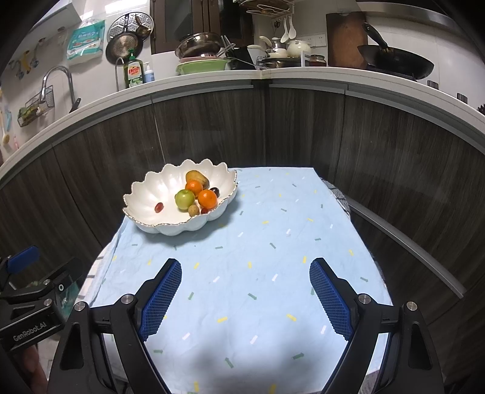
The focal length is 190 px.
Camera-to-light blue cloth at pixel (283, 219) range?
~40 centimeters.
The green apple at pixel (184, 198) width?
~5 centimeters.
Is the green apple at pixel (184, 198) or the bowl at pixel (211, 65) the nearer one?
The green apple.
